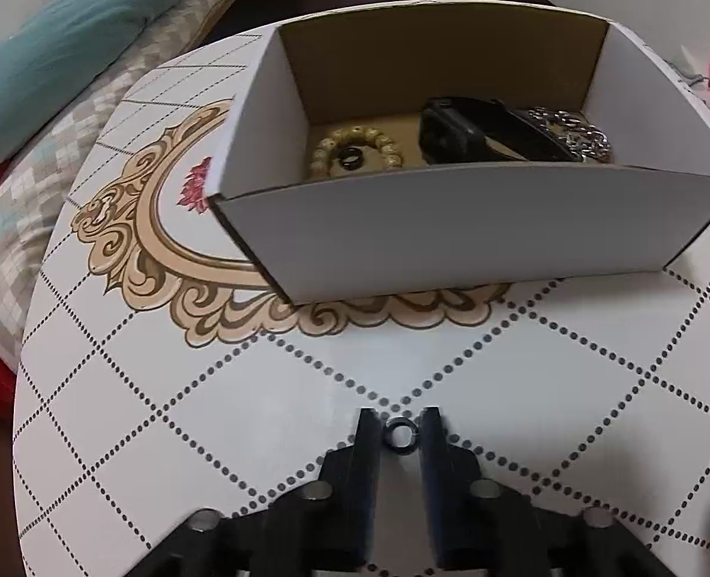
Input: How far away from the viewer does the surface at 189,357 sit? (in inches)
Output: 6.0 in.
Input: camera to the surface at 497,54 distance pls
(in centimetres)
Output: 15.5 cm.
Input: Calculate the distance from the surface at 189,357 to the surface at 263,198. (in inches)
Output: 3.7 in.
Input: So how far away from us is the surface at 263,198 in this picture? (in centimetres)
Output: 9.2 cm.
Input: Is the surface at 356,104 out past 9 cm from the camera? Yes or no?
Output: Yes.
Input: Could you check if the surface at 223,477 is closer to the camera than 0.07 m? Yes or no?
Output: No.
